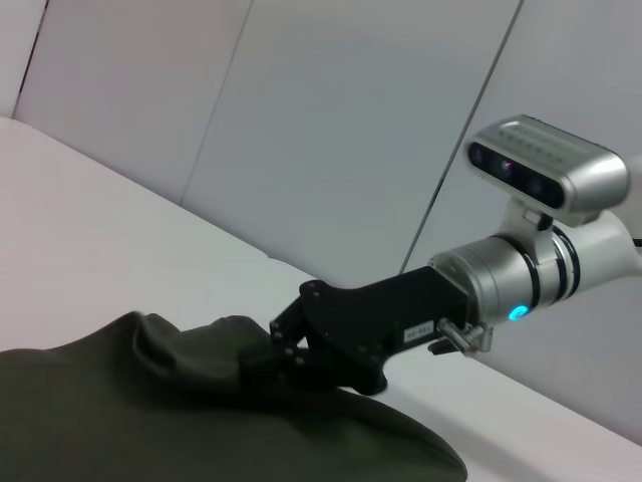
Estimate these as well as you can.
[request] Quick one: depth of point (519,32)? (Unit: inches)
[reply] It's roughly 31 inches from the lens.
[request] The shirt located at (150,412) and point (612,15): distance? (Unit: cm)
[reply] Approximately 70 centimeters.
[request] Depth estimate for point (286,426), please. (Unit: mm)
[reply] I'd estimate 416 millimeters.
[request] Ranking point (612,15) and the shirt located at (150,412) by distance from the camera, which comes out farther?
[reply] Looks like point (612,15).
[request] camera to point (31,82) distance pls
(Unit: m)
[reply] 1.11 meters from the camera.
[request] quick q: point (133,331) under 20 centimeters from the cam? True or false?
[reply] False.
